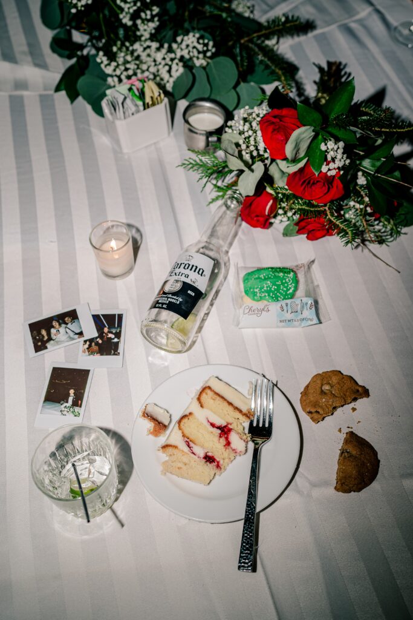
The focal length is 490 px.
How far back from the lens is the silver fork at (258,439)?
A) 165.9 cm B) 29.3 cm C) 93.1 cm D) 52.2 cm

D) 52.2 cm

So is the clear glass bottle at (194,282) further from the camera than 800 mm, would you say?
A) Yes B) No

B) No

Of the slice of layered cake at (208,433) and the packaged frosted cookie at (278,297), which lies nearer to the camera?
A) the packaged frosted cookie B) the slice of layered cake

B) the slice of layered cake

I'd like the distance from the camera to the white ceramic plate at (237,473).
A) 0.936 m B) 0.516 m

B) 0.516 m

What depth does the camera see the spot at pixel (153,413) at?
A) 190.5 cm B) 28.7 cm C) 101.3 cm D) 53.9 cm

D) 53.9 cm

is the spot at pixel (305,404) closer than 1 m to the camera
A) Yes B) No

A) Yes

